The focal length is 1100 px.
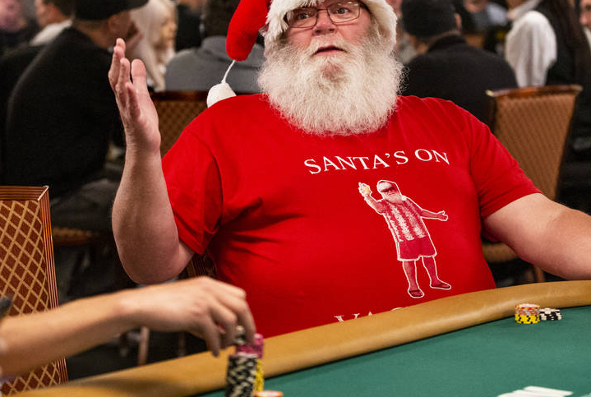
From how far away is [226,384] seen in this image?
1636 mm

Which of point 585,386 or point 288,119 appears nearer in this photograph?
point 585,386

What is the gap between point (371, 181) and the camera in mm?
2557

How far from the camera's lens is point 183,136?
2621 millimetres

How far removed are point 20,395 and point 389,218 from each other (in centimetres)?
115

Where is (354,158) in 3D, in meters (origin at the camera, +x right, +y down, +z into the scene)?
(0.14, -0.10, 2.61)

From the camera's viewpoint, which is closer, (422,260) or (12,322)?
(12,322)

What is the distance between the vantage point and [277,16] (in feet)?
9.30

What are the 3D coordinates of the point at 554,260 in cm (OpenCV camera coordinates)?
(60, 15, 255)

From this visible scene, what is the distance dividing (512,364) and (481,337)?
7.6 inches

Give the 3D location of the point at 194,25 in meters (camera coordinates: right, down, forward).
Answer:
(-0.63, -1.08, 6.91)

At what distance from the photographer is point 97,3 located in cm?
492

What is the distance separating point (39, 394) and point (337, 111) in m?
1.34

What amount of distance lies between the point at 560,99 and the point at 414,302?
216cm

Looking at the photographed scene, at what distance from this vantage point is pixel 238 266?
2.55 metres

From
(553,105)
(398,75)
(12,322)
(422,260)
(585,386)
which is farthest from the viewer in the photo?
(553,105)

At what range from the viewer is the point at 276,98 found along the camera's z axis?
275cm

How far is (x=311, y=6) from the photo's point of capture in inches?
111

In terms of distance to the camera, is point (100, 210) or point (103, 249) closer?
point (100, 210)

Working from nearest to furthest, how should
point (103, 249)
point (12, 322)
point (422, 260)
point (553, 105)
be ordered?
point (12, 322) → point (422, 260) → point (553, 105) → point (103, 249)

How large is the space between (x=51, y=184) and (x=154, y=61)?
2.01m

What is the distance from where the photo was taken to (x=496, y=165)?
8.98 ft

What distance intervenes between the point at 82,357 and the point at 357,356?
3.15 metres
